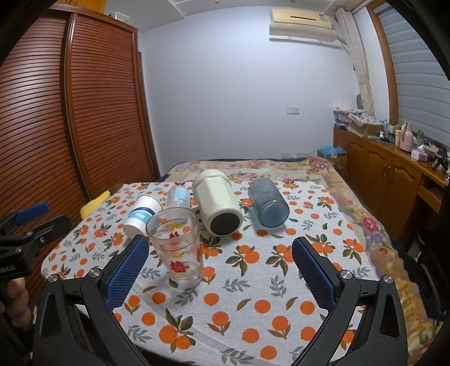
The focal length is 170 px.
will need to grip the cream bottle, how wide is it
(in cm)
7.0 cm.
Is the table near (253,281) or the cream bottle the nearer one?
The table.
